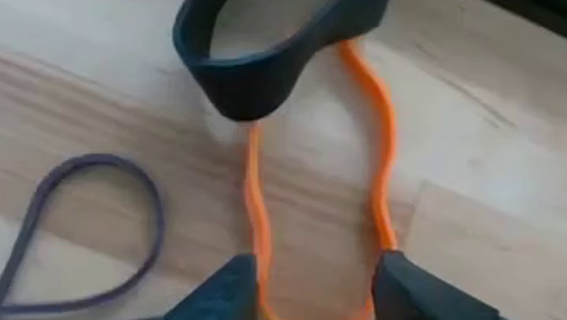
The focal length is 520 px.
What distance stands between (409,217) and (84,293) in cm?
7.7

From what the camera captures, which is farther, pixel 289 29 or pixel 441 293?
pixel 289 29

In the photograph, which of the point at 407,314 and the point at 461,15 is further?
the point at 461,15

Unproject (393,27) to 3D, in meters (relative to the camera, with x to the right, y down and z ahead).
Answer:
(0.029, -0.034, 0.137)

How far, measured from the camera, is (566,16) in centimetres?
14.2

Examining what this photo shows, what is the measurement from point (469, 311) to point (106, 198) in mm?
78

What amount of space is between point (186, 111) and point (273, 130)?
0.069ft

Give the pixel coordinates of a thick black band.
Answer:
[289,8]

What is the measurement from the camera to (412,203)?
5.04 inches

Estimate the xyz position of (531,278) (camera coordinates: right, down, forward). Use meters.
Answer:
(0.063, 0.030, 0.130)

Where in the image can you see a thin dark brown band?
[27,273]

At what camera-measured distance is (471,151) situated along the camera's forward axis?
0.135 metres

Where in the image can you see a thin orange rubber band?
(315, 217)

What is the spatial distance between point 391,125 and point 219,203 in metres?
0.046

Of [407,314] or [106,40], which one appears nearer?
[407,314]

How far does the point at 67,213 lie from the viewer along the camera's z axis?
0.111m

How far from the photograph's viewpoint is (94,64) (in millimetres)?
119

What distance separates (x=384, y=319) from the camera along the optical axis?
93 mm

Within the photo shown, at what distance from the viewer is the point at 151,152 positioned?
0.387 ft

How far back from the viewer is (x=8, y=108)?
11.4 centimetres
